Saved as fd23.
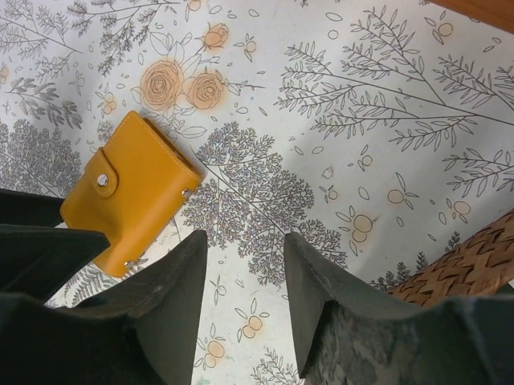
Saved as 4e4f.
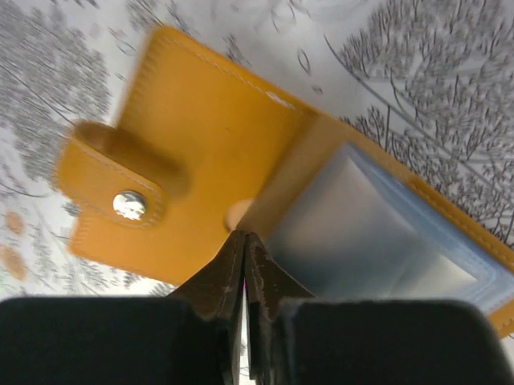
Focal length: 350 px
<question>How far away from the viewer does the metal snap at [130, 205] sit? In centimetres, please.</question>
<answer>11.2</answer>
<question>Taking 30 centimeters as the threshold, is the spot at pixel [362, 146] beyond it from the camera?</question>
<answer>No.</answer>
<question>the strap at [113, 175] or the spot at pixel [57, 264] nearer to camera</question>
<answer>strap at [113, 175]</answer>
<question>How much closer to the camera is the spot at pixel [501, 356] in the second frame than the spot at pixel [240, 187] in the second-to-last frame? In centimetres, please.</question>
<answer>20.5</answer>
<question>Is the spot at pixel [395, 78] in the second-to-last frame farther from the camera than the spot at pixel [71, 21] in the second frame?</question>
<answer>Yes.</answer>
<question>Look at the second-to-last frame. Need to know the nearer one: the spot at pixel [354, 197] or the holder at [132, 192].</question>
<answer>spot at pixel [354, 197]</answer>
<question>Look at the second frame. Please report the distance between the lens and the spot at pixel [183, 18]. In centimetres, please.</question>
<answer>14.4</answer>
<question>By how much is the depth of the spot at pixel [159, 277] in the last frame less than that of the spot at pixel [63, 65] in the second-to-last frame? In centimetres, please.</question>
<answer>15.0</answer>
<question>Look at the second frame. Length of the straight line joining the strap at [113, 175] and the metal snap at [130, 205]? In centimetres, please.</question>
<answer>1.1</answer>
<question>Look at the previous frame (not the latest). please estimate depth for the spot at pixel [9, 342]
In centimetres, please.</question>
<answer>3.2</answer>
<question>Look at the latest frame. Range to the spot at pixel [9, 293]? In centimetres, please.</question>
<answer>27.8</answer>
